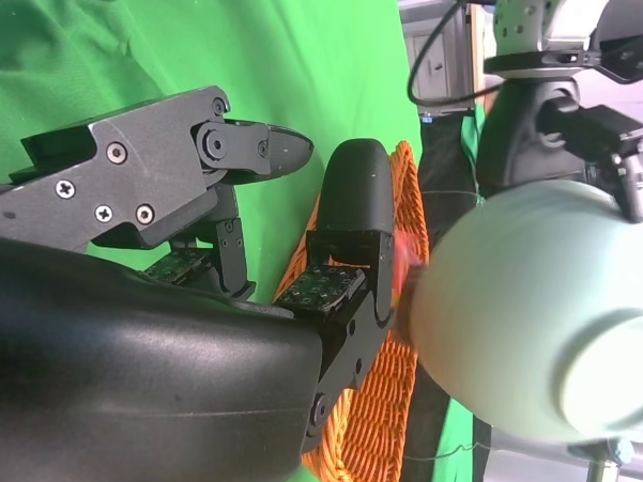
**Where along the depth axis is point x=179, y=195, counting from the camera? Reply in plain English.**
Seen from the camera, point x=179, y=195 lies at a depth of 10.5 cm.

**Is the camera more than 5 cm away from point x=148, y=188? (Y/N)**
Y

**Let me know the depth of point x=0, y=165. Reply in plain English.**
From the lens, point x=0, y=165 is about 14.6 cm away.

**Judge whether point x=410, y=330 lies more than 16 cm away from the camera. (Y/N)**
Y

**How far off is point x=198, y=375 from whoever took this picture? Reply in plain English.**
Measured from the camera, point x=198, y=375 is 7.2 cm away.

